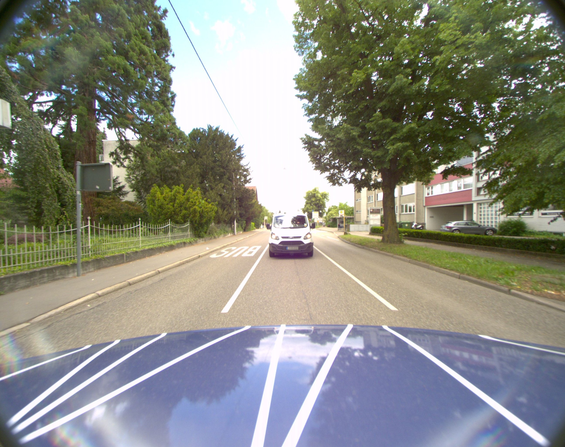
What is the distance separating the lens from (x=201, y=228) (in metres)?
14.5

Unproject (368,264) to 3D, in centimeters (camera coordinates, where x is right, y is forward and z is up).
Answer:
(336, 789, -153)

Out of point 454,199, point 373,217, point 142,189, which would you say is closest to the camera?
point 373,217

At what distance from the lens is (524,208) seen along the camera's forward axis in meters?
7.62

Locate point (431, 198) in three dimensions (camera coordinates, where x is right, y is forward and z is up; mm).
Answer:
(22017, 29469, 3999)

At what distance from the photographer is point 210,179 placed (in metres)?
19.1

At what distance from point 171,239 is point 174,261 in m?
3.09

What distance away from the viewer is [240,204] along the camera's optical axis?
87.1ft

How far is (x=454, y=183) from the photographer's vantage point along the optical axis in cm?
2562

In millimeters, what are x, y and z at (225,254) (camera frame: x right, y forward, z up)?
(-3229, 11107, -1605)

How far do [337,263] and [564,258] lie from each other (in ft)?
25.6

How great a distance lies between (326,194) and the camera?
245 feet

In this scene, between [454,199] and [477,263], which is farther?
[454,199]

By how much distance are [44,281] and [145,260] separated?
143 inches

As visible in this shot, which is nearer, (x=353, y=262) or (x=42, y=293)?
(x=42, y=293)

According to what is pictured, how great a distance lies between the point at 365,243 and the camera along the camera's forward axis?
42.9ft

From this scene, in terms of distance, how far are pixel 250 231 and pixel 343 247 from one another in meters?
21.3

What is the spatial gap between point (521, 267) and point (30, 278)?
13645 mm

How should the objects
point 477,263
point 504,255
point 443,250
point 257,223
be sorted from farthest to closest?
point 257,223, point 443,250, point 504,255, point 477,263

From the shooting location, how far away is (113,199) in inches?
607

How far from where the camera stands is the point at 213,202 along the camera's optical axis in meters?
17.8

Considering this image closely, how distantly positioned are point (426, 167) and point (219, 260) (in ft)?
39.2
